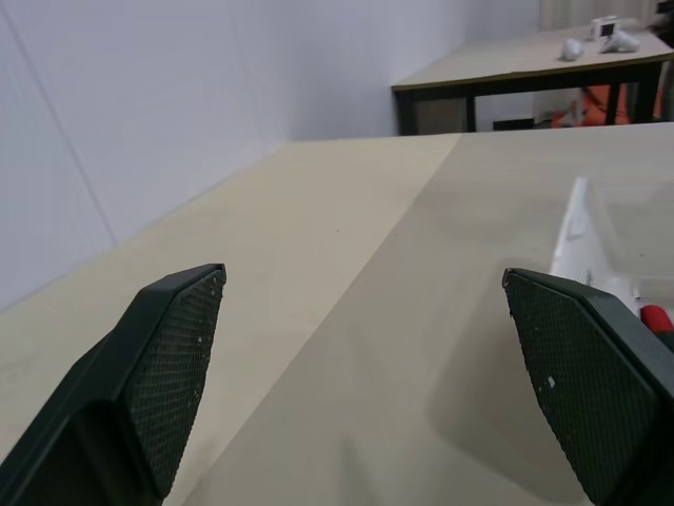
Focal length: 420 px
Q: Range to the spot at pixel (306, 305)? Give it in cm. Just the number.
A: 36.9
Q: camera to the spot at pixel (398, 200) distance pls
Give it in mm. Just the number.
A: 543
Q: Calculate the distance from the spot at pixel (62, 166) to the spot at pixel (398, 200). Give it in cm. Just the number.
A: 44.6
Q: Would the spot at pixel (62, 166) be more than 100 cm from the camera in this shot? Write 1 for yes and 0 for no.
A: 0
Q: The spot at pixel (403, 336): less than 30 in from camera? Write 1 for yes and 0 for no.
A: 1
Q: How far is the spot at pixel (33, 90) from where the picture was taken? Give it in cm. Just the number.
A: 50.3
